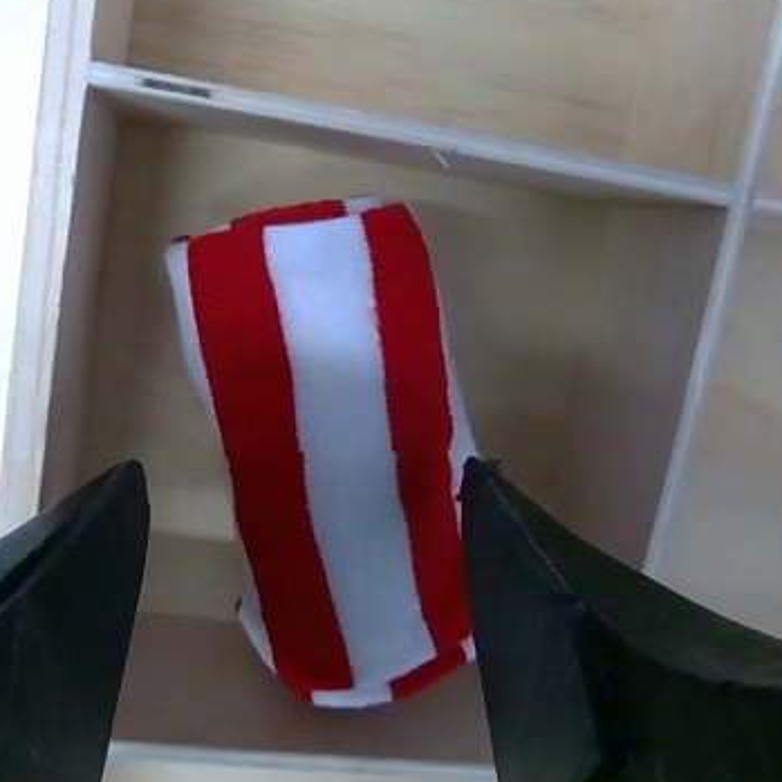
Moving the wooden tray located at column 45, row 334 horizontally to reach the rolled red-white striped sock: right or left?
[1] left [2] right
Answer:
[2]
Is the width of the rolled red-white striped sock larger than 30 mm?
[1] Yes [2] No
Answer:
[1]
